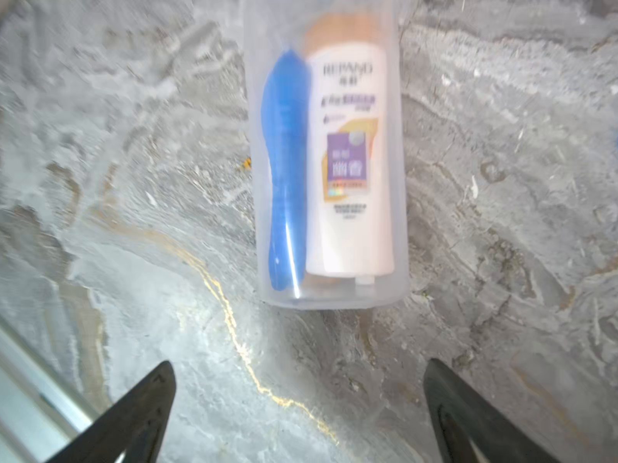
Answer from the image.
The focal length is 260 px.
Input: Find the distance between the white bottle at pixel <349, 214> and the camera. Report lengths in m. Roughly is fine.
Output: 0.11 meters from the camera.
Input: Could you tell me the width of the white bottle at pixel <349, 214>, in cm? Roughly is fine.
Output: The white bottle at pixel <349, 214>: about 4 centimeters.
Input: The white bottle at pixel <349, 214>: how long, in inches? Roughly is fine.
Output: Estimated 4 inches.
